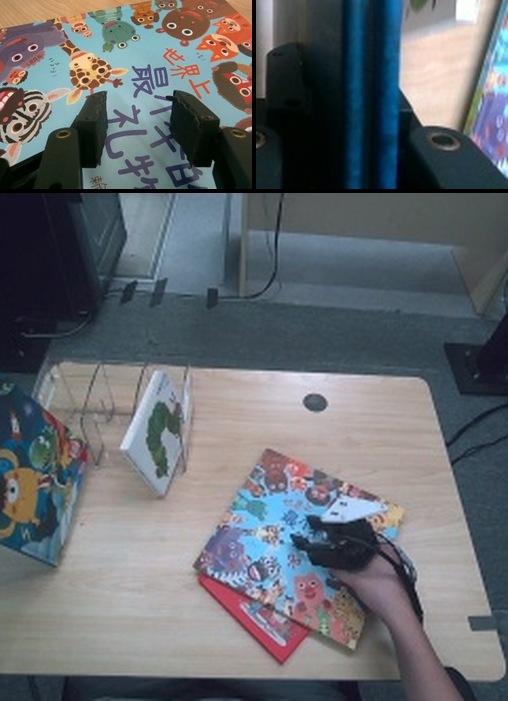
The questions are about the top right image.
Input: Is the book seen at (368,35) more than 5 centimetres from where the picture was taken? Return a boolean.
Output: true
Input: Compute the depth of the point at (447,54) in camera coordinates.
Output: approx. 47.9 centimetres
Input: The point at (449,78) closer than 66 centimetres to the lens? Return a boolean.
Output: true
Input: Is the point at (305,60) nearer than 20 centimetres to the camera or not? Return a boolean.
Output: true
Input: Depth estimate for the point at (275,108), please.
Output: approx. 8.3 centimetres
